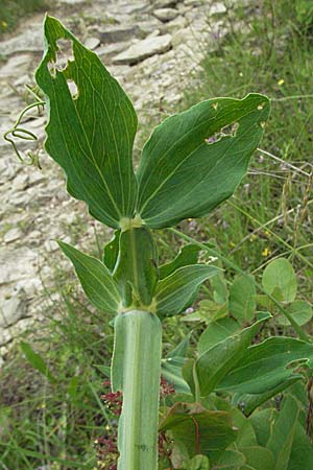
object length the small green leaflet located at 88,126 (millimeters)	87
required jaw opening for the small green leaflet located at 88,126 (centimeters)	4
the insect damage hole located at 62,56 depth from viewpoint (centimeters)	42
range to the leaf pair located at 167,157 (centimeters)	40
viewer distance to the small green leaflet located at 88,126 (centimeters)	39
